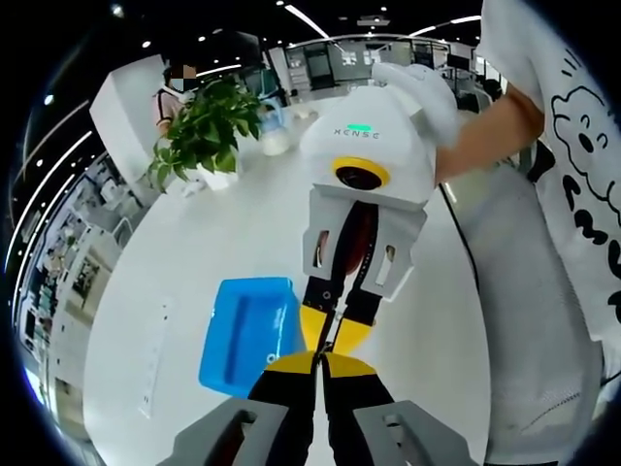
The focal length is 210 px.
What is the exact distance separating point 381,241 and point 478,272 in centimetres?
26.3

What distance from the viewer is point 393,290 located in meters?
0.14

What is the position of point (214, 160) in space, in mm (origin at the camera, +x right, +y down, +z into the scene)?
(-289, -247, 466)

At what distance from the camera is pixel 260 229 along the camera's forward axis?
0.44 m

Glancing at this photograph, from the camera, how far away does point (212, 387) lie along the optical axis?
0.21m

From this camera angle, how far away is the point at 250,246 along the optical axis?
416 millimetres

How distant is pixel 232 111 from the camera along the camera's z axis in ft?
1.37

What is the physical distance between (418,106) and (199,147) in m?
0.55

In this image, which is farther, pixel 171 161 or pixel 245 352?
pixel 171 161

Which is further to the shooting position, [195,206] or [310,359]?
[195,206]

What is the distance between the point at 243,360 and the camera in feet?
0.90

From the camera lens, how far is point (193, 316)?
34.0cm

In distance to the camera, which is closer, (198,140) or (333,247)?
(333,247)

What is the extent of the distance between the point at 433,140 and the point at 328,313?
138 millimetres

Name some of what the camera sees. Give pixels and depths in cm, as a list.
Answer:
- container (247,331): 30.2 cm

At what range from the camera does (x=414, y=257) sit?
0.32 meters

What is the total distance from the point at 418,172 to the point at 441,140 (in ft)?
0.12

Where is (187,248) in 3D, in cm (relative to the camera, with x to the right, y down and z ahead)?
(-35.9, -0.9, 46.9)
